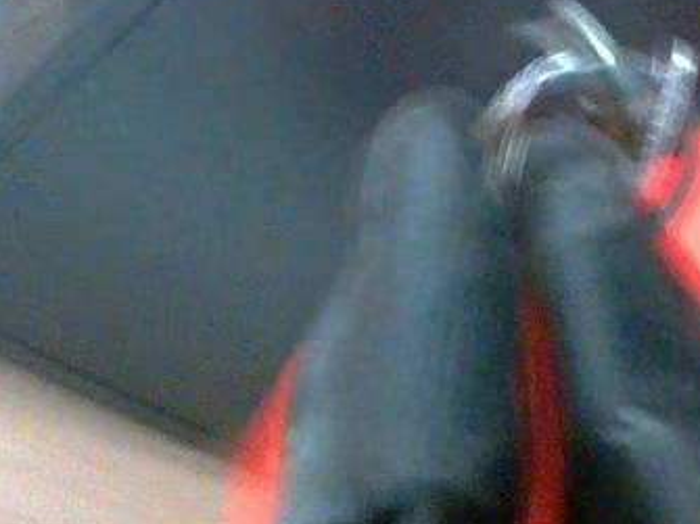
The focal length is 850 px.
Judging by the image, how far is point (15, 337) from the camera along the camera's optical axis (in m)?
0.482

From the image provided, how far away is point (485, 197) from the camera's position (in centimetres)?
7.1

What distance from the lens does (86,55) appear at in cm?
36.5

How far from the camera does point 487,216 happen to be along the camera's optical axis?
6.9cm

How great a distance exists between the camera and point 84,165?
405mm

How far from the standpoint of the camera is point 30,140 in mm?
394

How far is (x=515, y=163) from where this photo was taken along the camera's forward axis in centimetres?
8.1

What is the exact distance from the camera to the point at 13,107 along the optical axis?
38.1 centimetres

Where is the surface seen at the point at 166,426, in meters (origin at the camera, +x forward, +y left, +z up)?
(0.555, 0.112, -0.100)

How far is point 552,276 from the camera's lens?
65mm
